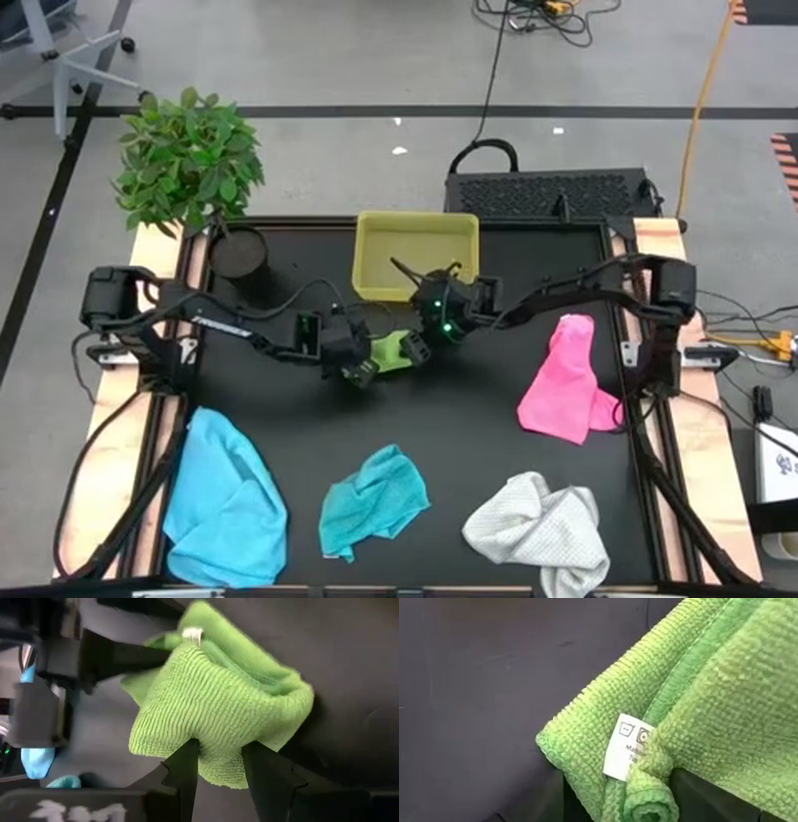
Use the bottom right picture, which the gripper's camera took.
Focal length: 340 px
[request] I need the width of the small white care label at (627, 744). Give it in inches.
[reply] 0.4
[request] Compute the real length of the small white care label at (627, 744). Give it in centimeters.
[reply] 2.1
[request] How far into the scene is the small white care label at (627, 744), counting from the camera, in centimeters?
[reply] 10.8
